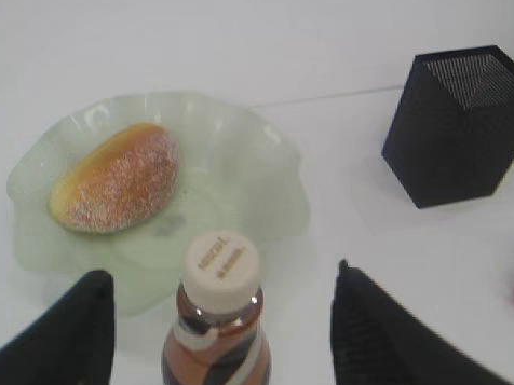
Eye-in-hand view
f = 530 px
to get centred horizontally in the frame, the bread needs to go right.
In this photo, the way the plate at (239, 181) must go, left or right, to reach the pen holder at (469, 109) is right.
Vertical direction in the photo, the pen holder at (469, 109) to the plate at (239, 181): down.
